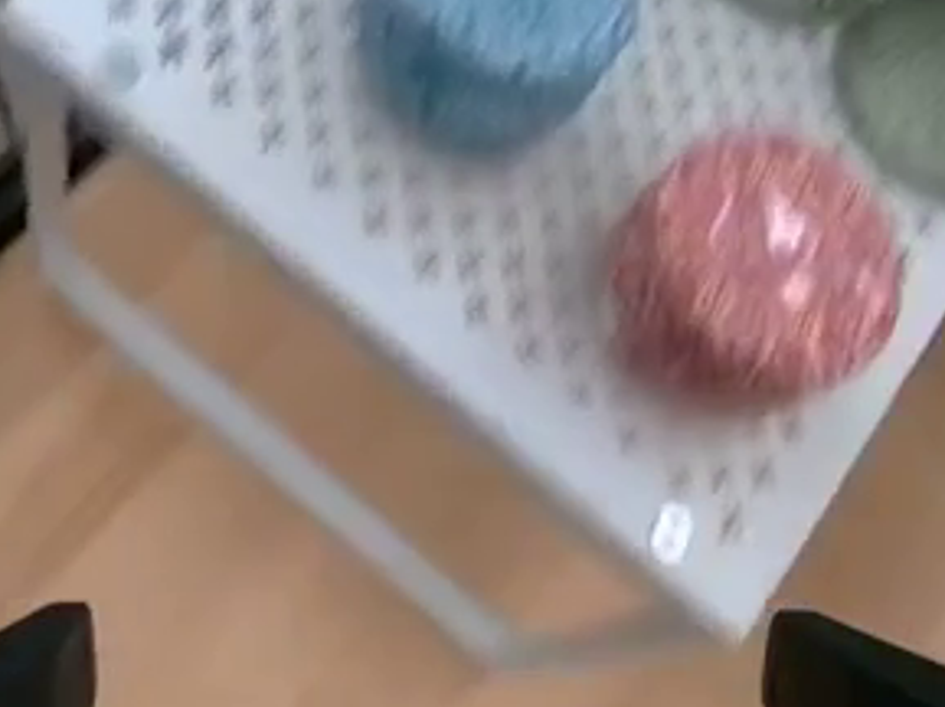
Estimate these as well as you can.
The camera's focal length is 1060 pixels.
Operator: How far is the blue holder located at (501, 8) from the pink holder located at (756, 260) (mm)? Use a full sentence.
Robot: A string stretched from the blue holder located at (501, 8) to the pink holder located at (756, 260) would measure 77 mm.
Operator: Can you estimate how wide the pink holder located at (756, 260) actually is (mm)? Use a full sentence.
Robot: The real width of the pink holder located at (756, 260) is roughly 64 mm.
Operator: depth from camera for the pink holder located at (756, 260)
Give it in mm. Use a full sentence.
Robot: Relative to the camera, the pink holder located at (756, 260) sits at a depth of 227 mm.
